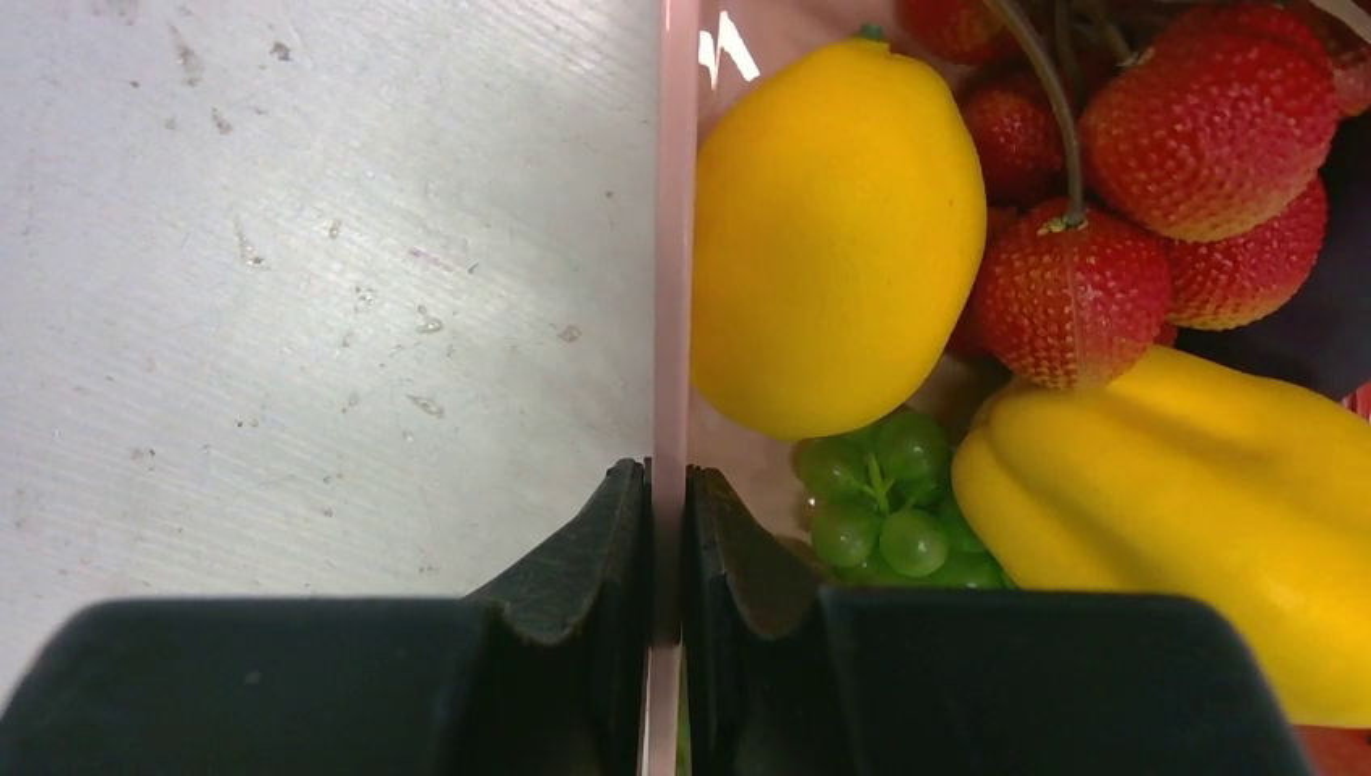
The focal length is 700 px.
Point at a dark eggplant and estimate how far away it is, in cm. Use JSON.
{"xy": [1307, 346], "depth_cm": 15.7}
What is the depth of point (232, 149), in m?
0.167
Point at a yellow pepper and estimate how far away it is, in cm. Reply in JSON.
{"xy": [1172, 480], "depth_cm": 13.1}
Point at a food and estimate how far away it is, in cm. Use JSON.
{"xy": [1072, 283], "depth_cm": 12.9}
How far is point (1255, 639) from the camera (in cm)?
12.7
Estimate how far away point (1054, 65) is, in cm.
13.6
